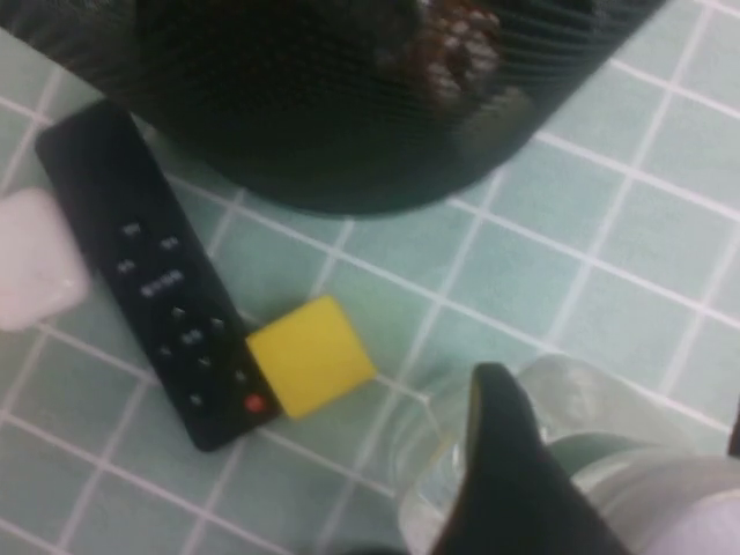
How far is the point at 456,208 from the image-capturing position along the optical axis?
291 millimetres

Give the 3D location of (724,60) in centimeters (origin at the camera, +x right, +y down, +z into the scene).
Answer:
(14.4, -9.4, 28.6)

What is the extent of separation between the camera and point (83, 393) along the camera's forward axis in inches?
11.62

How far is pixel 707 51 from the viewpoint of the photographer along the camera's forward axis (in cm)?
28.8

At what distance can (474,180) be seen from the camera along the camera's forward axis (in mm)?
279

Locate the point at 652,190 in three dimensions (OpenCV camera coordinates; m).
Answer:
(0.114, -0.041, 0.283)

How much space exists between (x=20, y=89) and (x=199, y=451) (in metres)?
0.187

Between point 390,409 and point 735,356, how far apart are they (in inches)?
5.33

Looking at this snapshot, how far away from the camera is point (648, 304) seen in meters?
0.278

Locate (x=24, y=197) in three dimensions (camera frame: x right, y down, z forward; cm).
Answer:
(-13.9, -3.9, 28.7)

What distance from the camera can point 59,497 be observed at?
29.6cm

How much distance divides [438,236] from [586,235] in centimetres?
5.9

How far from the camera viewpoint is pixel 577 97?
29.0 centimetres

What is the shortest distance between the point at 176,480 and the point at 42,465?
0.187 feet

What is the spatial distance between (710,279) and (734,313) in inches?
0.63

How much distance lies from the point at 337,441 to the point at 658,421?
0.125 meters

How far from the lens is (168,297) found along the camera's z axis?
0.915ft

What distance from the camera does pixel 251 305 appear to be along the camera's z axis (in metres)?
0.293
